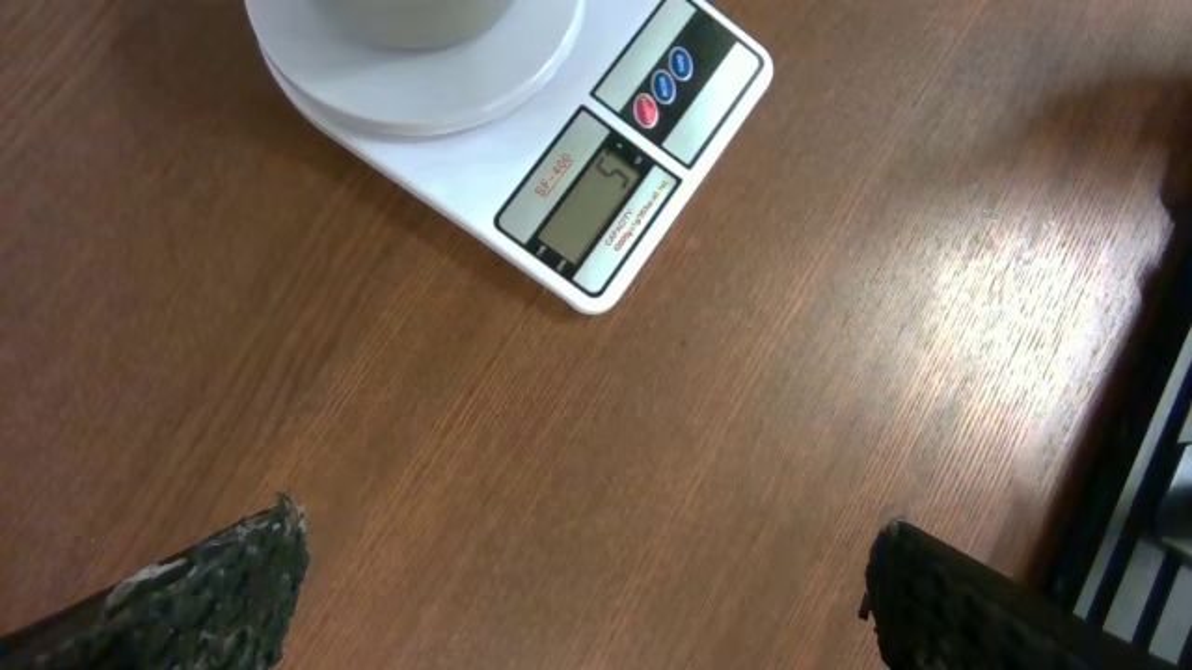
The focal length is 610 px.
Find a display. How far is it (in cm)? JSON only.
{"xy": [606, 185], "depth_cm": 26.5}
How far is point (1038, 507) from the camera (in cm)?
27.5
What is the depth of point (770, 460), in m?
0.27
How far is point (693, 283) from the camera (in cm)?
28.0
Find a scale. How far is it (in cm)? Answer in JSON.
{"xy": [552, 127], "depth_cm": 26.4}
